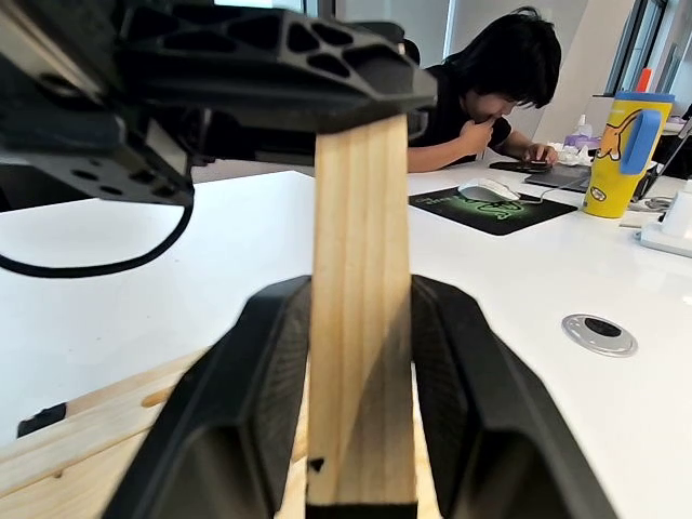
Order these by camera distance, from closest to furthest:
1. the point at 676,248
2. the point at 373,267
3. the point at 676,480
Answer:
the point at 373,267
the point at 676,480
the point at 676,248

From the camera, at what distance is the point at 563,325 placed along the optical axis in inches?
12.08

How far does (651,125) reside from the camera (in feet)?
1.61

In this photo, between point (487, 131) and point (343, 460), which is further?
point (487, 131)

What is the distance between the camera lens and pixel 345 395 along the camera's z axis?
84 mm

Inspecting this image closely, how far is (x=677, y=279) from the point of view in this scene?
1.314 ft

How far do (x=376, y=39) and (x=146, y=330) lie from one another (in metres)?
0.30

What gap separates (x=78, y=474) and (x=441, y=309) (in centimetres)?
21.5

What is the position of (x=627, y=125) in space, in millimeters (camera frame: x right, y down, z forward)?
(451, -243, 535)

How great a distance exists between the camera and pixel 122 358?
0.855 ft

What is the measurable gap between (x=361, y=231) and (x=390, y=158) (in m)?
0.03

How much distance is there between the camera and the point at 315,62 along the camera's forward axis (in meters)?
0.08

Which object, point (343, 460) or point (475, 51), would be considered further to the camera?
point (475, 51)

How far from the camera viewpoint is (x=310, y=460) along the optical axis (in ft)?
0.27

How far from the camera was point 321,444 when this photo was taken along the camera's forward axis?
0.08 meters

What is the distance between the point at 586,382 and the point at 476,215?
0.41 m

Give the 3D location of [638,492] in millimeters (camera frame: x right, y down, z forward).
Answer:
(156, 120, 176)

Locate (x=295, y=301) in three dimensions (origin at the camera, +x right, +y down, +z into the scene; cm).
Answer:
(-1.3, 0.6, 7.6)

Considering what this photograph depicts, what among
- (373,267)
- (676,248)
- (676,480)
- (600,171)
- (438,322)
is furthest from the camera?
(600,171)

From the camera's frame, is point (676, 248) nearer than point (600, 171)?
Yes

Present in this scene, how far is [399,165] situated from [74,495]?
218 mm

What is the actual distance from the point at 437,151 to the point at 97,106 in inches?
37.11

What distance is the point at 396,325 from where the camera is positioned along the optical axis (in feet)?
0.29
